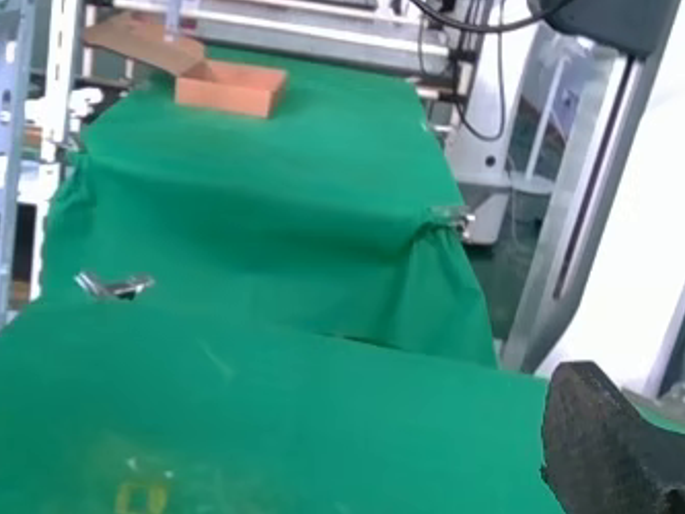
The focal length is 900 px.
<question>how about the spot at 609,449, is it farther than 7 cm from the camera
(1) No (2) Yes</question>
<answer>2</answer>
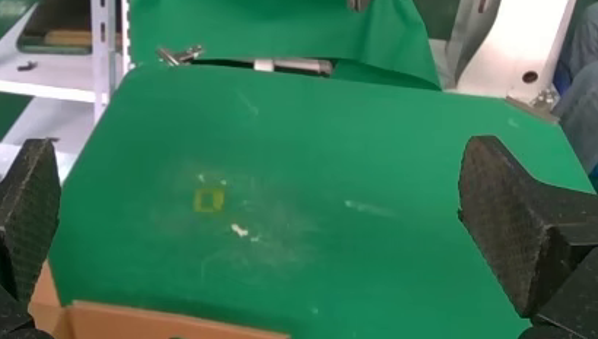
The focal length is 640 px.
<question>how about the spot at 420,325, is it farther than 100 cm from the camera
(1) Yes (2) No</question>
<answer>2</answer>
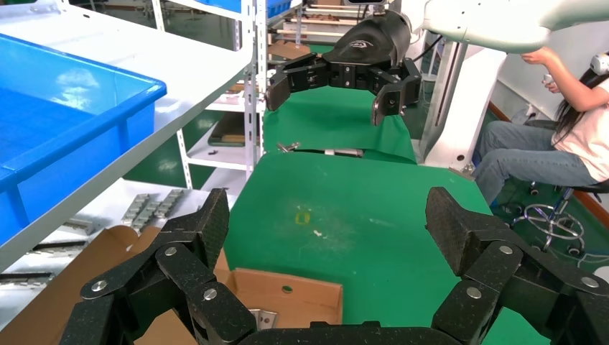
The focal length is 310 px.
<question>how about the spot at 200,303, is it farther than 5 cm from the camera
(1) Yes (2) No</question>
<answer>1</answer>
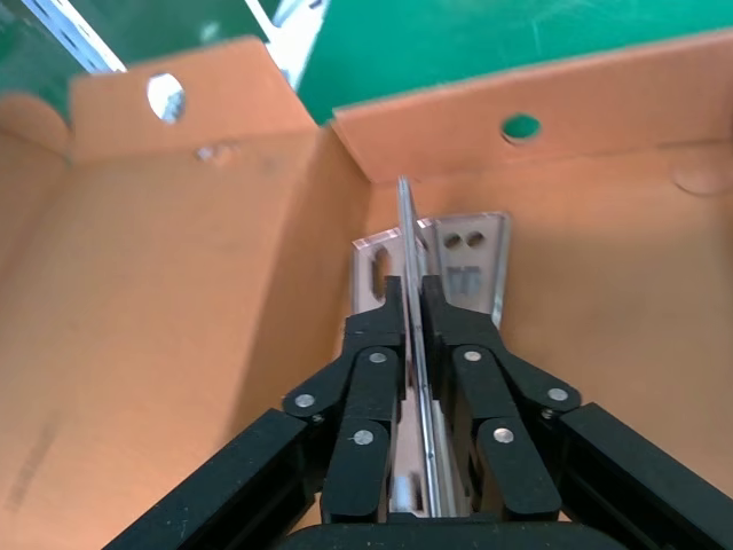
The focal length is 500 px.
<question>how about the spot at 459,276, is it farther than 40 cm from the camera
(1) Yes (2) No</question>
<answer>2</answer>
